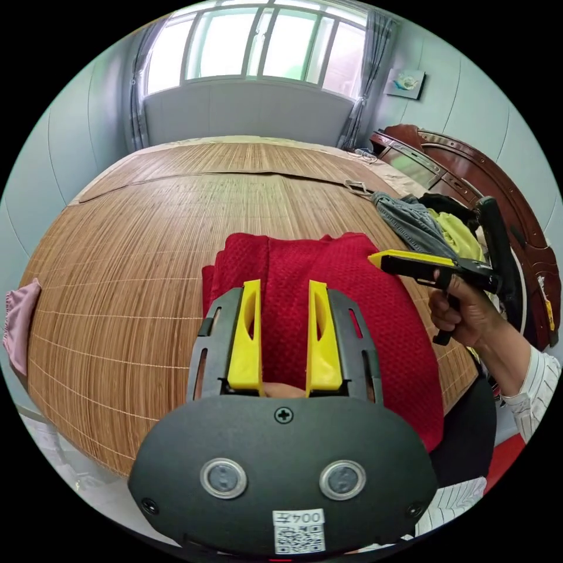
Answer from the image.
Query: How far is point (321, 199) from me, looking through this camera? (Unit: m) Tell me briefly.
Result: Along the camera's viewing axis, point (321, 199) is 0.510 m out.
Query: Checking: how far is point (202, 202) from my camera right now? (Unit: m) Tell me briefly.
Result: In camera coordinates, point (202, 202) has a depth of 0.400 m.
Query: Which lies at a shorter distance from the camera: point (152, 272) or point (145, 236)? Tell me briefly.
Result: From the camera's viewpoint, the closer of point (152, 272) and point (145, 236) is point (152, 272).
